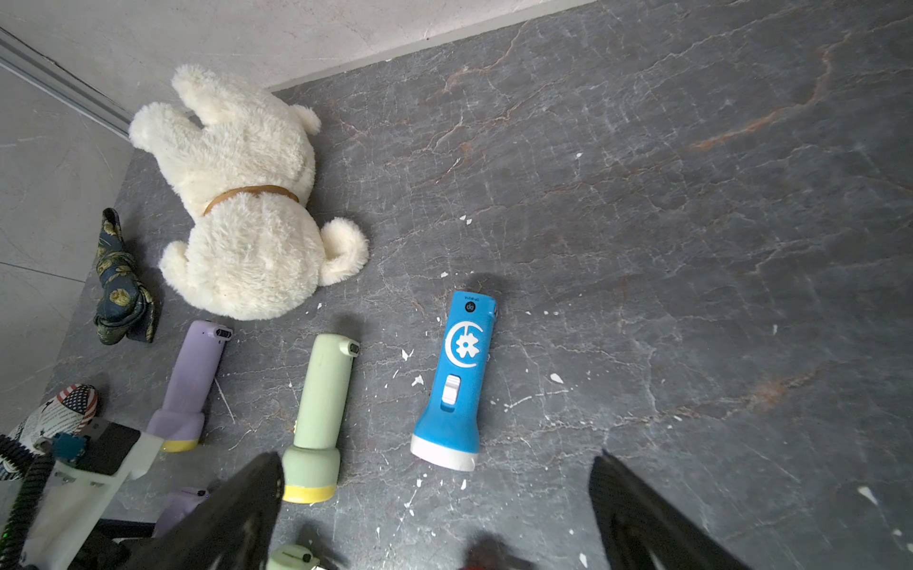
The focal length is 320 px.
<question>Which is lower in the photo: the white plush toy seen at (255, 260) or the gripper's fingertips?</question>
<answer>The gripper's fingertips.</answer>
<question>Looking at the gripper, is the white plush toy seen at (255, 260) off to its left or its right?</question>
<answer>Left.</answer>
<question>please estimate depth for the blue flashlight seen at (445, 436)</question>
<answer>21 centimetres.</answer>
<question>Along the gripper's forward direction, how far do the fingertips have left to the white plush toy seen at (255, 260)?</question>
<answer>18 centimetres.</answer>
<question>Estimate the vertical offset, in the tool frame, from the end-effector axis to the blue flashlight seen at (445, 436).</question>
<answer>Down: 9 centimetres.</answer>
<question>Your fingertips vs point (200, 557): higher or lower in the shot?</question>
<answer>Higher.</answer>
